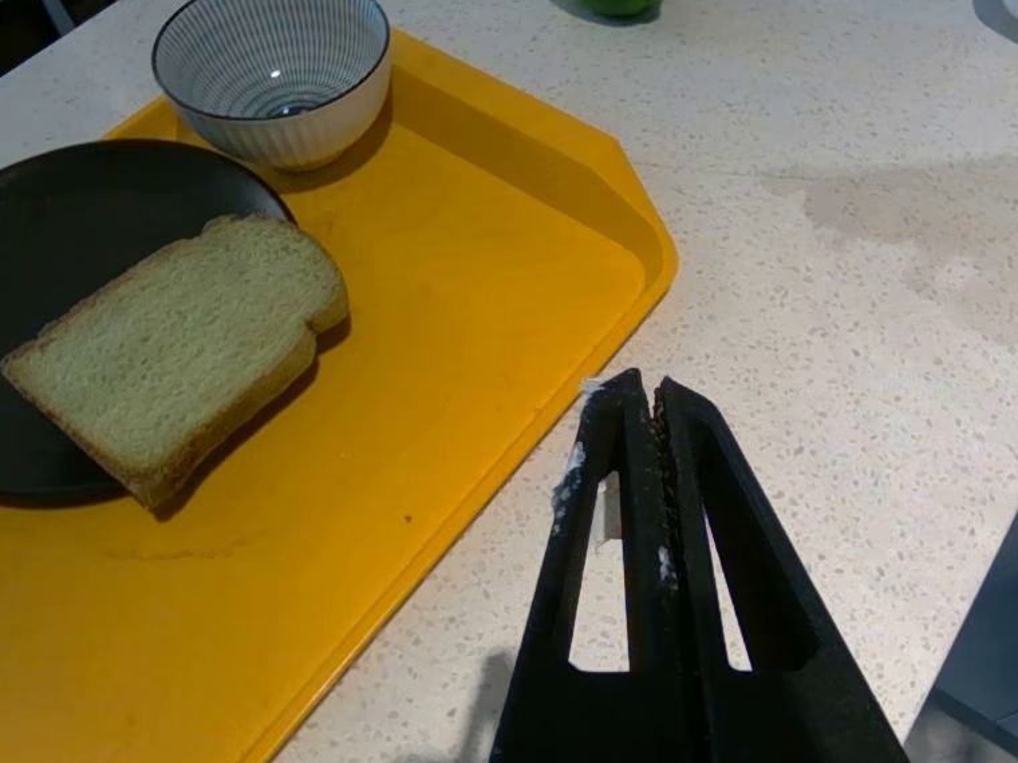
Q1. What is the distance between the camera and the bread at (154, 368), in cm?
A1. It's about 36.6 centimetres away.

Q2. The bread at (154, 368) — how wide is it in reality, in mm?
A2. Something like 133 millimetres.

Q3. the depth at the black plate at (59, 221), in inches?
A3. The depth is 17.2 inches.

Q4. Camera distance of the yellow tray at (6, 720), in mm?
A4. About 330 millimetres from the camera.

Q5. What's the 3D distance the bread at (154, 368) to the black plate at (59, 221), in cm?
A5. I get 13.2 centimetres.

